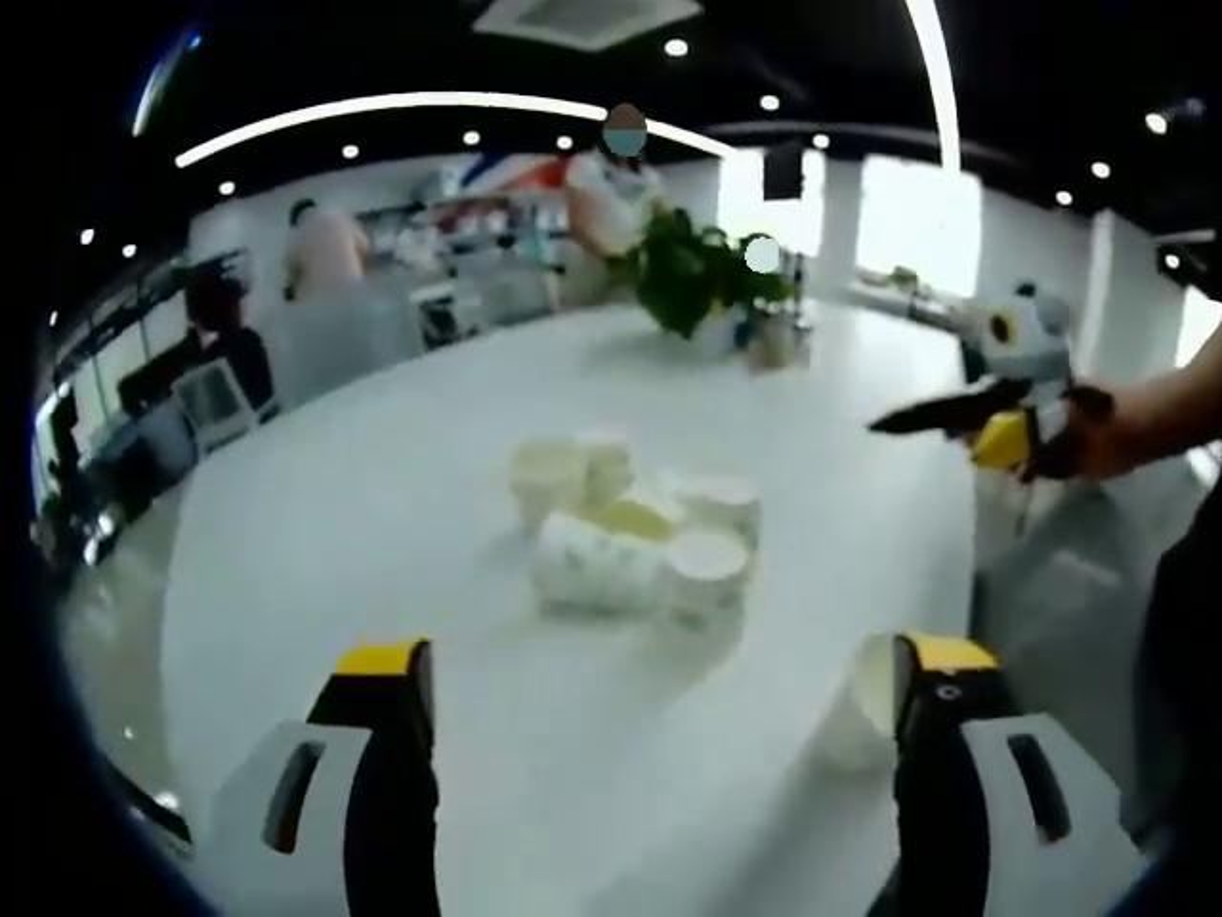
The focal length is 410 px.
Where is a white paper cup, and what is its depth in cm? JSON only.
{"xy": [707, 562], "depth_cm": 23.2}
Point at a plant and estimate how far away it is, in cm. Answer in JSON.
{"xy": [684, 272], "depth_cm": 66.6}
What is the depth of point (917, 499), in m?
0.414
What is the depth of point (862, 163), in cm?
338.1
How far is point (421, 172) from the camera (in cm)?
316.7
